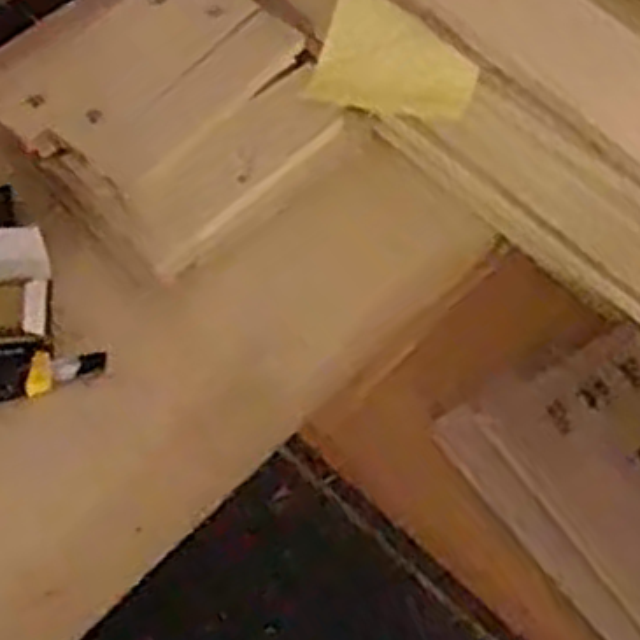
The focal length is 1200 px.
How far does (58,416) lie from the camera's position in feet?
2.789

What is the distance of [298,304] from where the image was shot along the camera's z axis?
0.879m

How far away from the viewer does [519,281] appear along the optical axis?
862 mm

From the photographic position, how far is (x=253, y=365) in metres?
0.863

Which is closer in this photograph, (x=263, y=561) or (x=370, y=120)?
(x=263, y=561)

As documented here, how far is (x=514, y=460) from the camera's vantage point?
32.82 inches

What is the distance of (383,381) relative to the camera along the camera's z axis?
0.860 m

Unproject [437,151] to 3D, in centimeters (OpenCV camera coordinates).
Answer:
(8.6, -12.4, 87.8)

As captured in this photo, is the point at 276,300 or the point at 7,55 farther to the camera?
the point at 7,55

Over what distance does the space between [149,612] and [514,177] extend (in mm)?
384

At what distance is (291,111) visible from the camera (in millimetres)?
908

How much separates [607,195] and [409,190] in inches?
5.56

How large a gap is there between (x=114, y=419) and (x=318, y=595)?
0.189m

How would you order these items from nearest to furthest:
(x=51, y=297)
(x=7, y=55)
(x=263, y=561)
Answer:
1. (x=263, y=561)
2. (x=51, y=297)
3. (x=7, y=55)

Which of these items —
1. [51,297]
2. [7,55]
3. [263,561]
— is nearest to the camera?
[263,561]

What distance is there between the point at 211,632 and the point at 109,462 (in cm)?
13.6

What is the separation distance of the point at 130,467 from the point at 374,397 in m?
0.175

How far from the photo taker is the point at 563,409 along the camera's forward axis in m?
0.831

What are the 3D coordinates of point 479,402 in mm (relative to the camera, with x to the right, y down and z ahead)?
(109, 55, 848)

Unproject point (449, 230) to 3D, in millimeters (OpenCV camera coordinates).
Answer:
(94, -66, 879)

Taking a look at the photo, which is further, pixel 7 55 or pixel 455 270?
pixel 7 55

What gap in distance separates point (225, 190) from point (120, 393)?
0.172 m

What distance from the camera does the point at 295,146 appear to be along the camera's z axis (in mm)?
906
